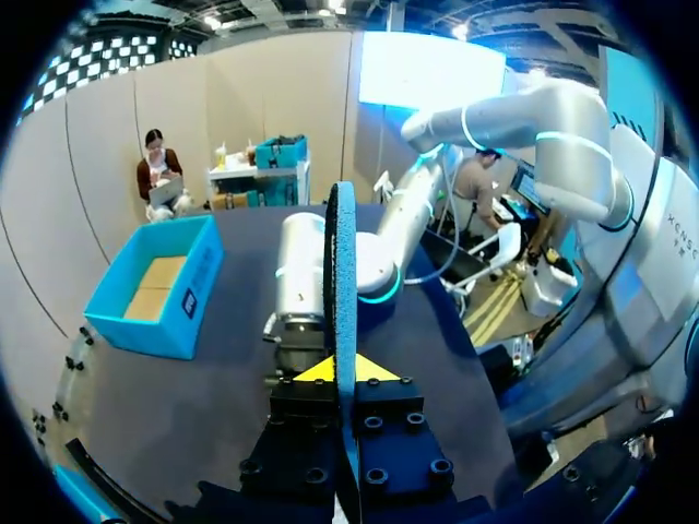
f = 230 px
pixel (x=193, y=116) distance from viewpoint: 1.535 metres
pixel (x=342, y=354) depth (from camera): 0.085 metres
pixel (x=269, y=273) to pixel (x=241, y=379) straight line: 0.305 metres
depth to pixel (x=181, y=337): 0.366 metres
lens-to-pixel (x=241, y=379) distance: 0.383 metres
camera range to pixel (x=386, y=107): 1.578 metres
